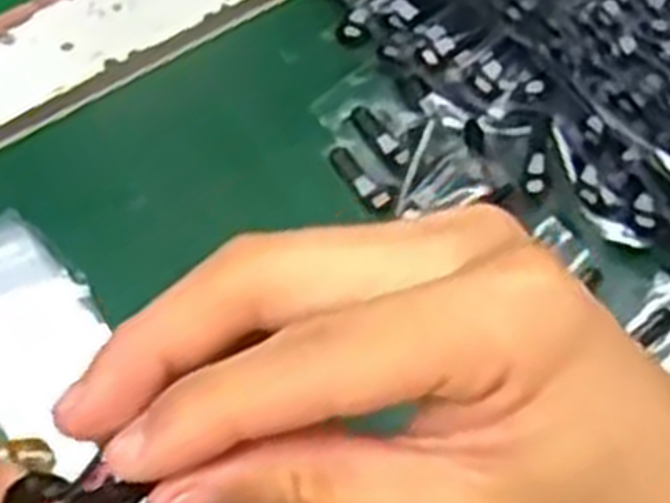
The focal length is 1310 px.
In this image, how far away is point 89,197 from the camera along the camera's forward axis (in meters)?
0.410

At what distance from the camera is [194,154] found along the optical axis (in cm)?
41.9

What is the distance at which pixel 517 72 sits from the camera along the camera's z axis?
1.349 ft

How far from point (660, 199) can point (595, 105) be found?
34 mm

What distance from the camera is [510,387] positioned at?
25.1 cm

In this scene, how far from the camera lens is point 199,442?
24.8 centimetres

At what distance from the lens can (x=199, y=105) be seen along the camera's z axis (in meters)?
0.427

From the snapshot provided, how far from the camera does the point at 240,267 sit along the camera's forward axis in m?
0.268

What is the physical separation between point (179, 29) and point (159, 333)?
0.192 m

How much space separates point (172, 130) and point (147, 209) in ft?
0.098

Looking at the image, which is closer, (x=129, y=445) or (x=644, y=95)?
(x=129, y=445)

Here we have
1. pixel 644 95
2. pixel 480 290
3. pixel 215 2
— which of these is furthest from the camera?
pixel 215 2

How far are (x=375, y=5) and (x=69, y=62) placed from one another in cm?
10.3

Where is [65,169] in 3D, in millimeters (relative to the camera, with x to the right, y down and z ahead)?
(-87, -27, 414)

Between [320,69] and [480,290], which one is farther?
[320,69]

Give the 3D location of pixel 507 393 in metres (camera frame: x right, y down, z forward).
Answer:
(0.032, 0.027, 0.252)

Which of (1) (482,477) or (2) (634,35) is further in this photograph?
(2) (634,35)

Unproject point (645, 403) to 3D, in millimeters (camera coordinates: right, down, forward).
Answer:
(62, 31, 271)

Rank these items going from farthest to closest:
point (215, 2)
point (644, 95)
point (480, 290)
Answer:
point (215, 2), point (644, 95), point (480, 290)

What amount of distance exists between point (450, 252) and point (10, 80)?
211 millimetres

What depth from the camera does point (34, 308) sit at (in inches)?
15.19

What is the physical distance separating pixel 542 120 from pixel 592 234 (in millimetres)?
38

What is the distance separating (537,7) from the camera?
411 millimetres
